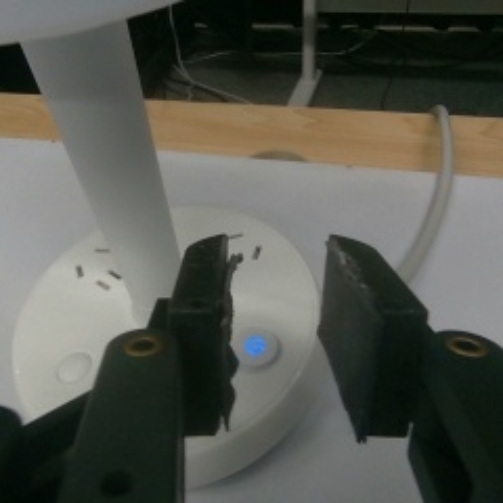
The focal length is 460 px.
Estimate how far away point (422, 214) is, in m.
0.24
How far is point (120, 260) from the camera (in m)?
0.15
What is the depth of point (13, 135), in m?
0.37
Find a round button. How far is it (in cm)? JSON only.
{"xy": [256, 342], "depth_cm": 15.5}
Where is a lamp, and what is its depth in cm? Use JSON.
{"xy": [120, 160], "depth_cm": 11.7}
